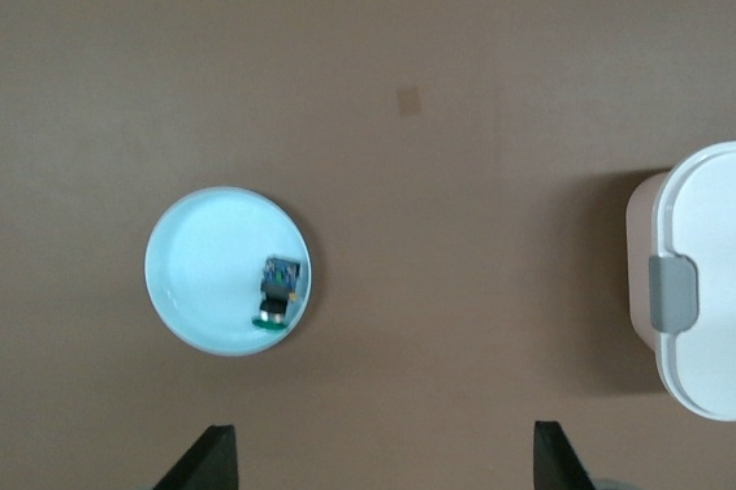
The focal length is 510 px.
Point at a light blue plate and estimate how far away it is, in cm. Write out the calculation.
Position in the image: (212, 242)
Endpoints: (228, 187), (228, 355)
Apparent span = 355 - 187 = 168 px
Actual span ≈ 18.9 cm
Depth = focal length · actual span / apparent span = 510 · 18.9 / 168 = 57.4 cm
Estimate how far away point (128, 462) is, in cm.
60.2
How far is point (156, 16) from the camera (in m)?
0.545
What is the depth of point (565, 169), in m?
0.556
